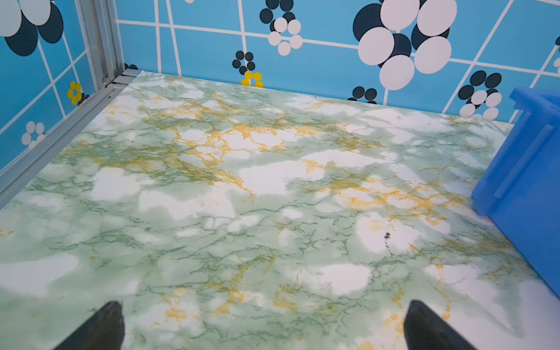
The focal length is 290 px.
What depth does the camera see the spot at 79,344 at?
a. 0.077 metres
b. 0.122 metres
a
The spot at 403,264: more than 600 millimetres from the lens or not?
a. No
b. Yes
a
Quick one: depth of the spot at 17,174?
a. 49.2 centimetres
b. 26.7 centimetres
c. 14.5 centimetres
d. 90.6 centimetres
b
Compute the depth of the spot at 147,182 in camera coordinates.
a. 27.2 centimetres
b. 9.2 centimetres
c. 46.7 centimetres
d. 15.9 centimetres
a
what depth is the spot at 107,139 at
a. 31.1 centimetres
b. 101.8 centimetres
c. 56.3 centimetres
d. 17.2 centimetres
a
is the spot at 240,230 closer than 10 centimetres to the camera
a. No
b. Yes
a
